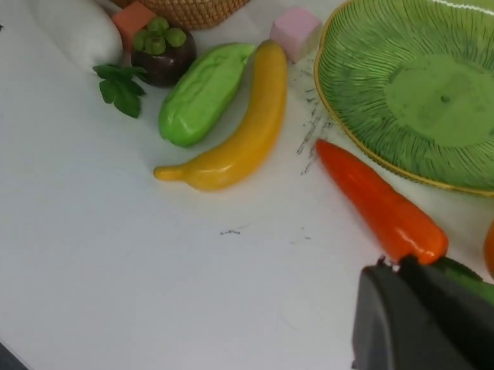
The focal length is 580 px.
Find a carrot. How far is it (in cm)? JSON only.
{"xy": [407, 232], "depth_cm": 43.6}
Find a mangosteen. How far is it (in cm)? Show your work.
Pixel: (163, 55)
Endpoints: (145, 71), (181, 29)
Span in the image = sqrt((181 - 145)**2 + (71 - 29)**2) = 55 px
Actual span ~ 5.1 cm
Distance = focal length * actual span / span in the image = 580 * 5.1 / 55 = 53.8 cm
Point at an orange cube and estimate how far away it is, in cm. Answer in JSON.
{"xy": [134, 15], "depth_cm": 57.0}
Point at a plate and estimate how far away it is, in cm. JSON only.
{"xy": [441, 61], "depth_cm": 56.1}
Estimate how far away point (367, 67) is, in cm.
55.5
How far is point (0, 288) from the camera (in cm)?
47.1
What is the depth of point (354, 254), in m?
0.464
